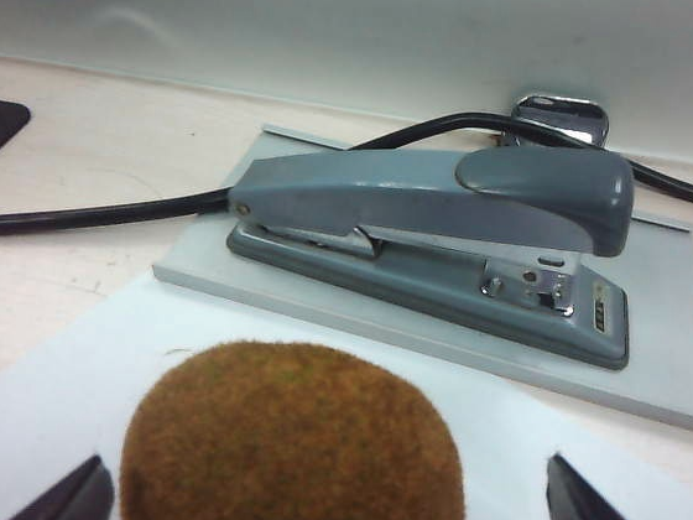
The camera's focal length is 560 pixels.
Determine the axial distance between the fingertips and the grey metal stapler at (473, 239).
The gripper's remaining advance to be level with the grey metal stapler at (473, 239) is 3.1 inches.

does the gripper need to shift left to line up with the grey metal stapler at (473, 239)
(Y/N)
N

